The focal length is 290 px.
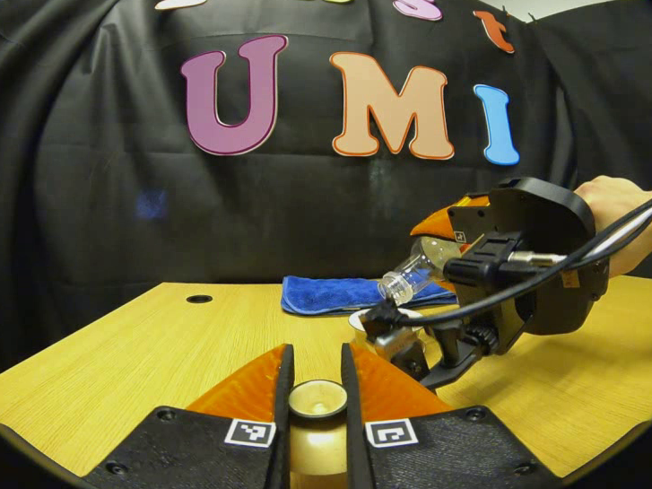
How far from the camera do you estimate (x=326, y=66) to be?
563 millimetres

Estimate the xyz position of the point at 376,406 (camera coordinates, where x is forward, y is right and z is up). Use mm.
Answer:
(87, 18, -66)

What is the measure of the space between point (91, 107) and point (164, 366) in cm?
69.8

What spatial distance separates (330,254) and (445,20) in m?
0.928

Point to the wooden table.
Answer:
(131, 350)

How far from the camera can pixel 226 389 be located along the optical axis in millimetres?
96

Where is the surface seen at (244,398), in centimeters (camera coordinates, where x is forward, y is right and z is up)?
(9.1, -3.0, -6.7)

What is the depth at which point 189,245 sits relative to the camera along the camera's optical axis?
0.625 m

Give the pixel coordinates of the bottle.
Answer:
[416,267]

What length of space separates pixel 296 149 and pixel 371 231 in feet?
0.910

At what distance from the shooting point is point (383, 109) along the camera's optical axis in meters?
0.597

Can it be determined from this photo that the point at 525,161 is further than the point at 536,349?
Yes

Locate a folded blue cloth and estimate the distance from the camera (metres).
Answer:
[342, 292], 0.472 metres

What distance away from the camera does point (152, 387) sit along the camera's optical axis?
0.209 meters

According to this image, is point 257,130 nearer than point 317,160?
Yes

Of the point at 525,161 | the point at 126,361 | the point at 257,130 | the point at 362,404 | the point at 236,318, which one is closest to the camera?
the point at 362,404

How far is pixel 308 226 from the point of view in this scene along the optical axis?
2.147 feet

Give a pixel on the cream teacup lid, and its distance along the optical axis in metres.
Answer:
(317,400), 0.098 metres

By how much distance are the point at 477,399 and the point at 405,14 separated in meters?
1.021

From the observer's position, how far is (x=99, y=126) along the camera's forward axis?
0.485 metres

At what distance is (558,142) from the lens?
712mm
